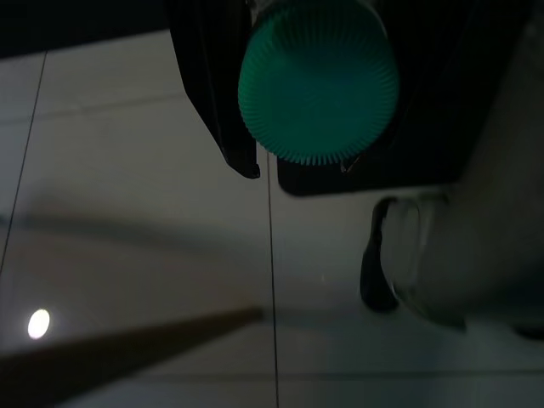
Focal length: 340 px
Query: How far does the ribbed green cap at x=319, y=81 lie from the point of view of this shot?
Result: I'd say 0.069 m.
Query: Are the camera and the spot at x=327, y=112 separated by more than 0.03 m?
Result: Yes.
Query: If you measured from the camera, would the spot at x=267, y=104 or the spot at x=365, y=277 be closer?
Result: The spot at x=267, y=104, it seems.
